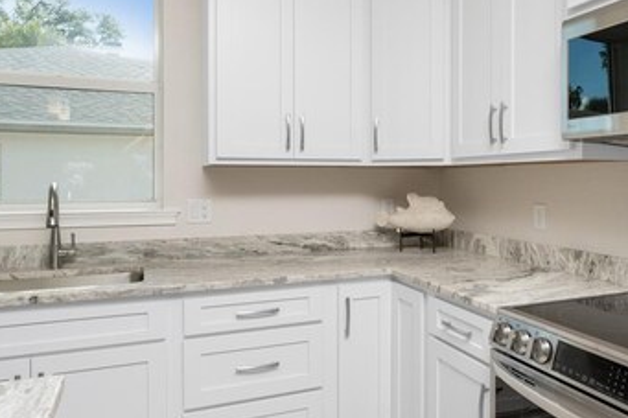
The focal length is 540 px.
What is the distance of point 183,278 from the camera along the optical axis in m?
2.28

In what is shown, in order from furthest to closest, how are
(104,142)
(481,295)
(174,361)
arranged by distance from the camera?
(104,142)
(174,361)
(481,295)

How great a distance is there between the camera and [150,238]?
2.72 metres

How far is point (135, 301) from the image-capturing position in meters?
2.12

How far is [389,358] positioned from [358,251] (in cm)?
72

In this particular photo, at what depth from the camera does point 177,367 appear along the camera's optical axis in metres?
2.19

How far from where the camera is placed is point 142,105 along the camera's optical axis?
9.25ft

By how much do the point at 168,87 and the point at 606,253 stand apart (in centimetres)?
211

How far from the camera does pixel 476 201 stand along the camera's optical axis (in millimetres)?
2860

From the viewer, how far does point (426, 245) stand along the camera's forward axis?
121 inches

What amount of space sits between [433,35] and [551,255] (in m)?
1.14

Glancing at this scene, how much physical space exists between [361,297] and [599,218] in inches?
40.7

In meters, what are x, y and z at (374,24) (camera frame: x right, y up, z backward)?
(0.31, 0.92, -2.66)

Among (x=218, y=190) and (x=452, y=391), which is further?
(x=218, y=190)

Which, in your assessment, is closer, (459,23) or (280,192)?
(459,23)

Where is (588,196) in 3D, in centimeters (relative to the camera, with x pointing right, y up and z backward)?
(112, 5, -212)

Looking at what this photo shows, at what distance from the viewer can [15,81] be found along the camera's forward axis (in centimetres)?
262

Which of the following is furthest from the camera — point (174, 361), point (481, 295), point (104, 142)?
point (104, 142)

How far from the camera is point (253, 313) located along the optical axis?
2258 millimetres

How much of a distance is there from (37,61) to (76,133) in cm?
38

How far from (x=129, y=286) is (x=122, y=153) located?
0.93m

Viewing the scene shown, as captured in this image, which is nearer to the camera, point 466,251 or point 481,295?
point 481,295

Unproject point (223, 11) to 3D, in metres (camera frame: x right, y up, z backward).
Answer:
(-0.40, 0.89, -2.45)
